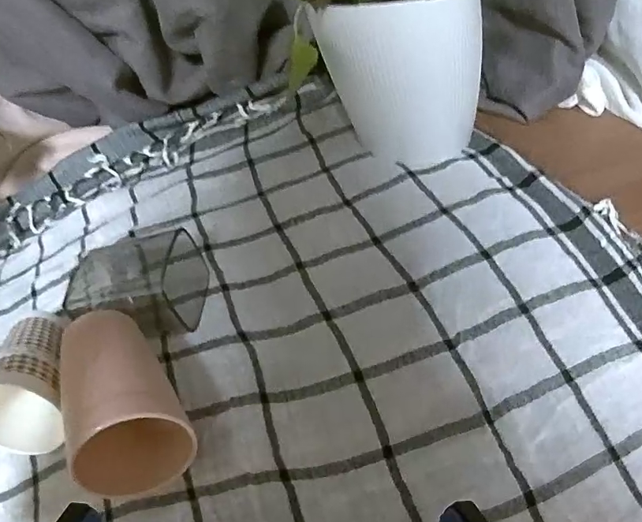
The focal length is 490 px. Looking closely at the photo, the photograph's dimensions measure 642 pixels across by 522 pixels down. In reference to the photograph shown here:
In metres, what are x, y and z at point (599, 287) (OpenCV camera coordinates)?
(0.190, 0.007, 0.292)

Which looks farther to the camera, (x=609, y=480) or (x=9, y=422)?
(x=9, y=422)

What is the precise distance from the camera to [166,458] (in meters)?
0.258

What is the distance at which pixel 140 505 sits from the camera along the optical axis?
0.812 feet

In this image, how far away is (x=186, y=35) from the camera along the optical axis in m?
0.450

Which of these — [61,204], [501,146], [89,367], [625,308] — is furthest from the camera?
[61,204]

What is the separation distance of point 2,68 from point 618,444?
661 millimetres

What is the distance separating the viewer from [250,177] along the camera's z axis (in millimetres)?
455

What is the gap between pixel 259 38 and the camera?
498mm

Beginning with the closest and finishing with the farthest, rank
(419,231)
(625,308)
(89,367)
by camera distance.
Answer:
(89,367) < (625,308) < (419,231)

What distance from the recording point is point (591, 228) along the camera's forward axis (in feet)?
1.061

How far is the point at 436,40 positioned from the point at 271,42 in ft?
0.784

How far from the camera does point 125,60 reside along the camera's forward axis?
1.497 ft

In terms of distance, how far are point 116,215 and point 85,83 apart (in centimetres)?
15.4

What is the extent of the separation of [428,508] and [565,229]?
0.746ft

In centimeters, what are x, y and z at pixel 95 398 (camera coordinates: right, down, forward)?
(-11.9, 6.9, 22.8)

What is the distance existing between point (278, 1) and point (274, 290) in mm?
339

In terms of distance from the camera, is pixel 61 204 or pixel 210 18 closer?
pixel 210 18

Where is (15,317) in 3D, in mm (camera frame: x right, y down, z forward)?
(-294, 41, 401)

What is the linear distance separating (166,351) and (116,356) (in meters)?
0.073

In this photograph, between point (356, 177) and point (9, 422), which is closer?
point (9, 422)

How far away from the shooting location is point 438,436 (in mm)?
246

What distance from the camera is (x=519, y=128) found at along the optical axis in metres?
0.442
